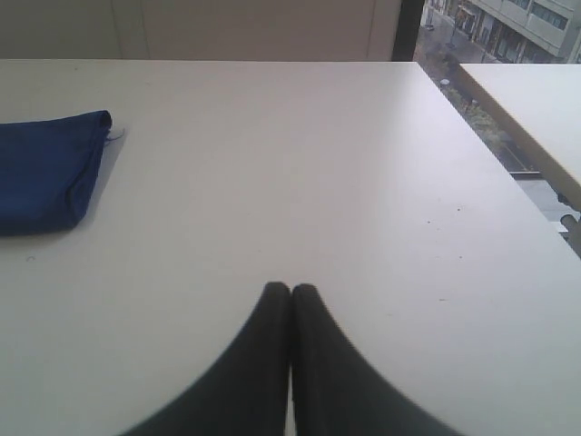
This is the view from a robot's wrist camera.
Of point (220, 140) and point (549, 72), is the latter farther from the camera? Write 1 for yes and 0 for no. 1
What's the camera's distance to point (439, 143) (m)? Tell me briefly. Point (439, 143) sits 0.509 metres from the camera.
Can you estimate how far point (439, 143) is from point (347, 81) (m)? Tell me briefly. The direct distance between point (347, 81) and point (439, 143) works out to 0.198 metres.
Check whether point (54, 406) lies at a greater depth than point (21, 214). Write 1 for yes and 0 for no. 0
Which is closest to the camera between point (347, 81) and point (218, 347)? Tell me briefly. Looking at point (347, 81) and point (218, 347), what sits nearer the lens is point (218, 347).
